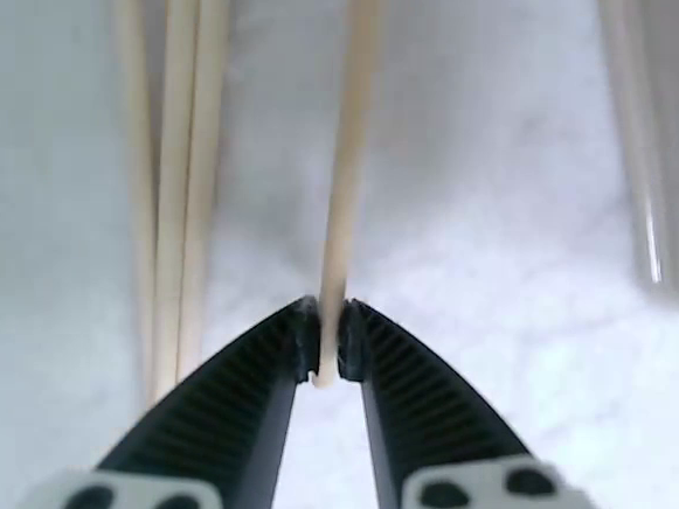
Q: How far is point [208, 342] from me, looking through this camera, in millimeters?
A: Maybe 150 mm.
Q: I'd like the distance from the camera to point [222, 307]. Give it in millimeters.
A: Close to 146 mm.
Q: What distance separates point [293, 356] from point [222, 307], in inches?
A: Best guess: 1.4 in.
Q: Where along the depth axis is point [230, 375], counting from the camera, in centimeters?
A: About 10.6 cm from the camera.
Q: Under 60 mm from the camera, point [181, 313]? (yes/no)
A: No
